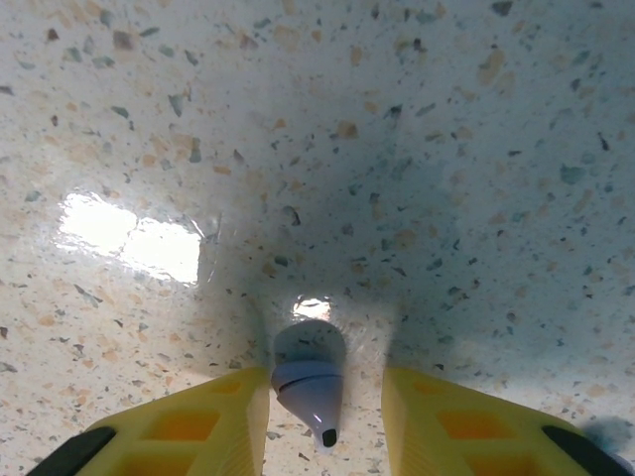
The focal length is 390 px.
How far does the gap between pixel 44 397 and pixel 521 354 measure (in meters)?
0.122

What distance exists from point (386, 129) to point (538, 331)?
5.9cm

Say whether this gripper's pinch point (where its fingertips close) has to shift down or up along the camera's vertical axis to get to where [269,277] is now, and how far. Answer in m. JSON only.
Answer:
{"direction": "up", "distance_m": 0.027}

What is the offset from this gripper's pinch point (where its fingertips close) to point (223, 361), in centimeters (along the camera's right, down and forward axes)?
(-2.5, -0.5, 0.1)

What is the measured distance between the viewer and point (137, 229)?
80mm

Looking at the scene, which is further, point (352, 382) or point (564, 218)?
point (352, 382)

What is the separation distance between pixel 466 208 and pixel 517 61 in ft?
0.087

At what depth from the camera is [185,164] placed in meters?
0.073

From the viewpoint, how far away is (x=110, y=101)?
6.9 cm

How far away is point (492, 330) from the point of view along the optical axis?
88 millimetres

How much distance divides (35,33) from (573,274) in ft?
0.363

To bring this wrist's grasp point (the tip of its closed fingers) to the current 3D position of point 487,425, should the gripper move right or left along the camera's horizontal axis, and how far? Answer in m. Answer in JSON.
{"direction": "right", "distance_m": 0.029}

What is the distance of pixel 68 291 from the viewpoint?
87mm

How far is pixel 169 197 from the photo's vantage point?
0.076 meters

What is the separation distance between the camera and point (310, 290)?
0.278ft

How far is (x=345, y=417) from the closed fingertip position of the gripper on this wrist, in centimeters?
1.6

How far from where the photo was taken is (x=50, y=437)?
0.357ft

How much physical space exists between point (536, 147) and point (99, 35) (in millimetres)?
78

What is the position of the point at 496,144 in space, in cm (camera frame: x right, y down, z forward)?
(3.2, -1.8, 7.0)

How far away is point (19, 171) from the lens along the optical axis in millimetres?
75

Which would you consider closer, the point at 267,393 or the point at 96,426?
the point at 96,426

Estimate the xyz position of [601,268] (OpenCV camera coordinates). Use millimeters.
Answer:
(59, 5, 80)

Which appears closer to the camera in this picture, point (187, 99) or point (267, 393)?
point (187, 99)

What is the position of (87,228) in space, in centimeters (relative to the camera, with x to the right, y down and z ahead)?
(-4.8, -0.3, 8.0)

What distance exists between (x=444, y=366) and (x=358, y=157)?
0.055m
